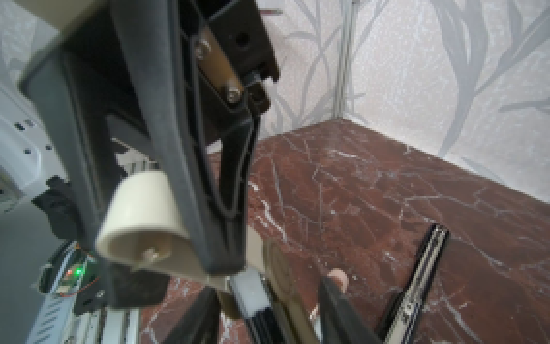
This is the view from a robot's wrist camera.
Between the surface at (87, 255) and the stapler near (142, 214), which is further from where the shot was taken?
Checking the stapler near (142, 214) against the surface at (87, 255), the farther from the camera turns out to be the surface at (87, 255).
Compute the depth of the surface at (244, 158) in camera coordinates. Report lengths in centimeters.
The surface at (244, 158) has a depth from the camera of 7.7 cm.
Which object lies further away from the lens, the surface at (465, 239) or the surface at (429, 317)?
Of the surface at (465, 239) and the surface at (429, 317), the more distant from the viewpoint is the surface at (465, 239).
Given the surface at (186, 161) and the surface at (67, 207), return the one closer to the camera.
Looking at the surface at (186, 161) and the surface at (67, 207), the camera sits closer to the surface at (186, 161).
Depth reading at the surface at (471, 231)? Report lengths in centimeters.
The depth of the surface at (471, 231) is 32.9 cm.
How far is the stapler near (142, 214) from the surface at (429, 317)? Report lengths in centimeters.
The vector from the stapler near (142, 214) to the surface at (429, 317) has a length of 34.0 cm.
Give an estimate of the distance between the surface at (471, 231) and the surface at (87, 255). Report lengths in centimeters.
The surface at (471, 231) and the surface at (87, 255) are 65.0 cm apart.
